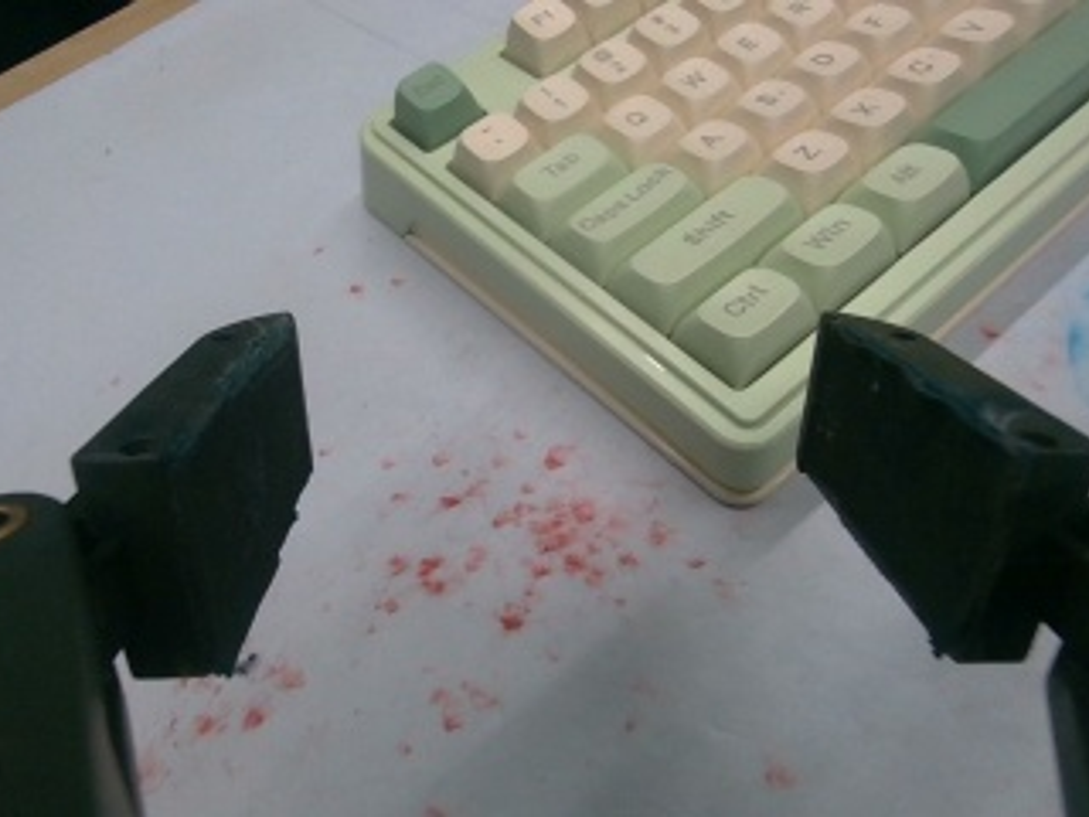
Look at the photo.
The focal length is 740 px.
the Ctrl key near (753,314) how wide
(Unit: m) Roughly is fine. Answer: approx. 0.02 m
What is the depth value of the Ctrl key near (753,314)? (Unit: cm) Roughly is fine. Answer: approx. 14 cm
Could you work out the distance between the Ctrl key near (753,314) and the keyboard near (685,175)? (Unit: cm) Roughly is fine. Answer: approx. 4 cm
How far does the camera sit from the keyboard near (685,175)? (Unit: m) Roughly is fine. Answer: approx. 0.16 m
